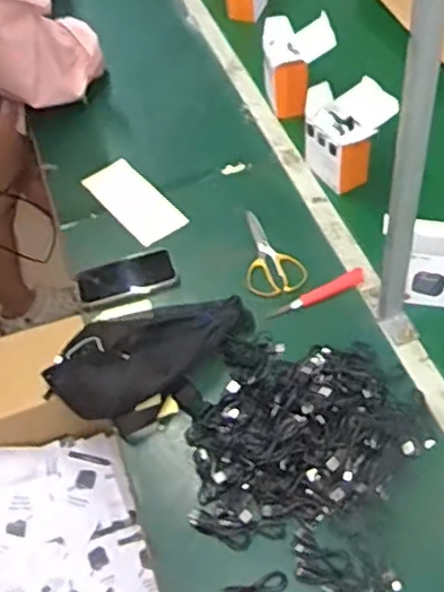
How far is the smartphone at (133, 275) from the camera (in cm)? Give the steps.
Edges: (78, 293), (173, 264)
Physical size across the line of sight ~ 15.1 cm
Size in pixels = sqrt((173 - 78)**2 + (293 - 264)**2) = 99 px
Focal length ~ 680 px
Depth = focal length * physical size / size in pixels = 680 * 15.1 / 99 = 103.7 cm
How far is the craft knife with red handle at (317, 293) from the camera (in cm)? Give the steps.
Edges: (266, 317), (365, 275)
Physical size across the line of sight ~ 16.2 cm
Size in pixels = sqrt((365 - 266)**2 + (317 - 275)**2) = 108 px
Depth = focal length * physical size / size in pixels = 680 * 16.2 / 108 = 102.0 cm
